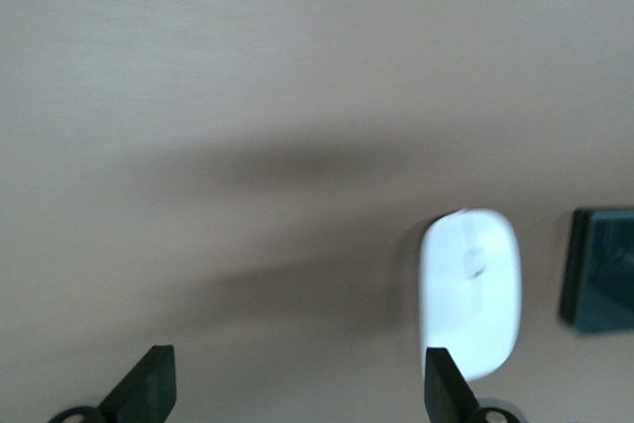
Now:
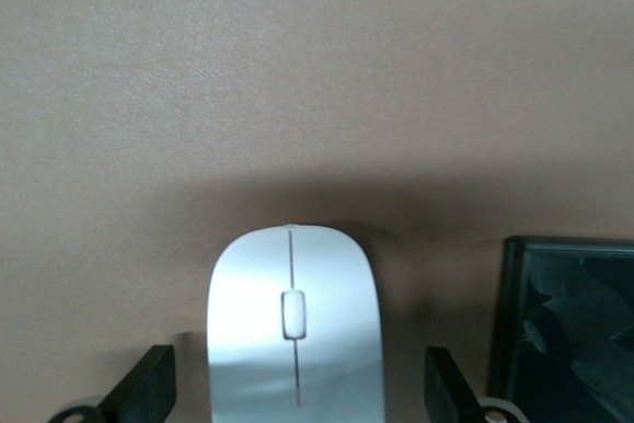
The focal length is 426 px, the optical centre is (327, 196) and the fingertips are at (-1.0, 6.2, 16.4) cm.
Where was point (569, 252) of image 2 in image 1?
[624, 219]
